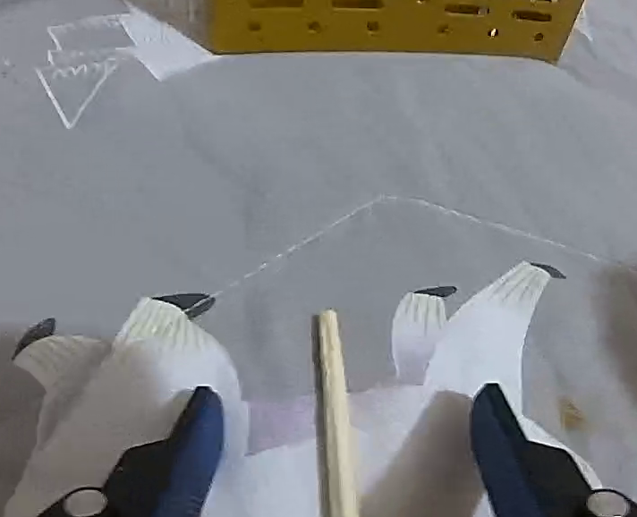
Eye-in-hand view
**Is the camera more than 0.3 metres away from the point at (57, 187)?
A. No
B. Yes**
A

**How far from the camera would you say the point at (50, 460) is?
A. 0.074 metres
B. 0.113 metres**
B

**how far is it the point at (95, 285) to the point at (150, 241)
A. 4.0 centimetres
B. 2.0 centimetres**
B

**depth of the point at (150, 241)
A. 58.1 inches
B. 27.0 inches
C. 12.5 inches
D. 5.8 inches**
D

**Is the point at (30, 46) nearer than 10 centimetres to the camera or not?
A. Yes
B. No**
B

